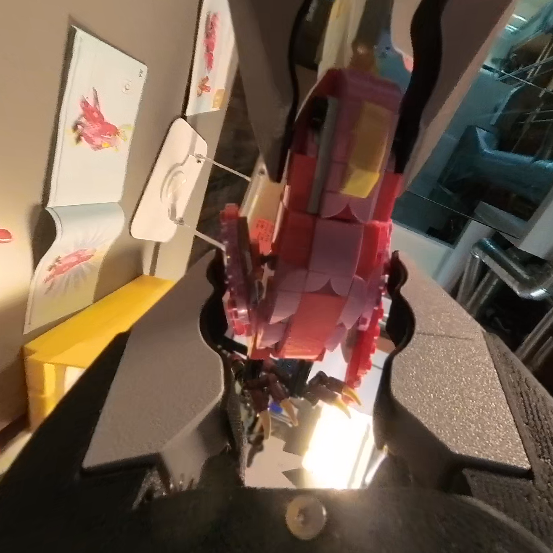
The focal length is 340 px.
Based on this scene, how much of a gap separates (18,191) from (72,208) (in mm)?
76

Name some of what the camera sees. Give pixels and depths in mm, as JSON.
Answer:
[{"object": "brick model", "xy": [324, 254], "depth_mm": 106}]

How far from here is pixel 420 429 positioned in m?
0.063

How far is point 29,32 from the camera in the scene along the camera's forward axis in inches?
13.31

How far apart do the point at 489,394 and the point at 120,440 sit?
2.97 inches

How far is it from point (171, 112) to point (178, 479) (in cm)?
62.2

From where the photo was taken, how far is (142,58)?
477 millimetres

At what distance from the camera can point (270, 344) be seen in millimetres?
130

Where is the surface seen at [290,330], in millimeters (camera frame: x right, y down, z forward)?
(6, 20, 121)

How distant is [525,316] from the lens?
3.166 metres

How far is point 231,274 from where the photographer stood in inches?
4.63

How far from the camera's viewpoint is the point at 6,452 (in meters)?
0.554

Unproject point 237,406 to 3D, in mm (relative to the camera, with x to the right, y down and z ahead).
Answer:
(-12, 45, 118)

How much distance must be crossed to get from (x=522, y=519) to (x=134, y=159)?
60.1 centimetres

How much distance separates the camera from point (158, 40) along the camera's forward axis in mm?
489
